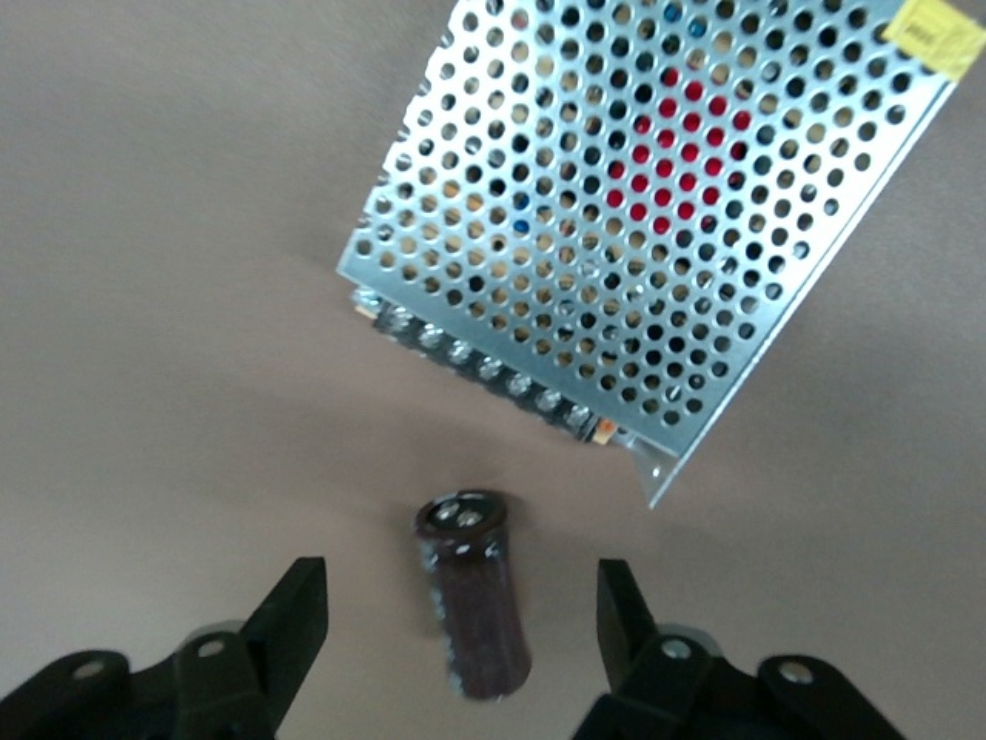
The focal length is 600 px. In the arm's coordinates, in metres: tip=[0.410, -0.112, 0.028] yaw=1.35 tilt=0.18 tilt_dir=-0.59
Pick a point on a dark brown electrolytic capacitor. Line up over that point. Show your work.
Dark brown electrolytic capacitor: pixel (475, 592)
Spot straight below the gripper: (467, 568)
Offset right in the picture ≈ 0.002 m
Offset up in the picture ≈ -0.009 m
Picture right, in the arm's axes = (cos(yaw), sin(yaw)) = (cos(1.35), sin(1.35)) = (0.219, 0.976)
Picture up, in the arm's axes = (-sin(yaw), cos(yaw)) = (-0.976, 0.219)
Move = offset right · picture right + offset up · picture up = 0.002 · (0.219, 0.976) + (-0.009) · (-0.976, 0.219) = (0.009, 0.000) m
Target = tip + move = (0.410, -0.112) + (0.009, 0.000) = (0.419, -0.112) m
Length of the move = √(0.009² + 0.000²) = 0.009 m
Already lined up (within 0.02 m)? 0.009 < 0.02, so yes
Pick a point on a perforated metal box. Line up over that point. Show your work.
Perforated metal box: pixel (647, 216)
Spot straight below the gripper: (467, 568)
Offset right in the picture ≈ 0.048 m
Offset up in the picture ≈ 0.102 m
Picture right, in the arm's axes = (cos(yaw), sin(yaw)) = (cos(1.35), sin(1.35)) = (0.219, 0.976)
Picture up, in the arm's axes = (-sin(yaw), cos(yaw)) = (-0.976, 0.219)
Move = offset right · picture right + offset up · picture up = 0.048 · (0.219, 0.976) + 0.102 · (-0.976, 0.219) = (-0.089, 0.069) m
Target = tip + move = (0.410, -0.112) + (-0.089, 0.069) = (0.321, -0.043) m
Length of the move = √((-0.089)² + 0.069²) = 0.113 m
Already lined up (within 0.02 m)? 0.113 ≥ 0.02, so no
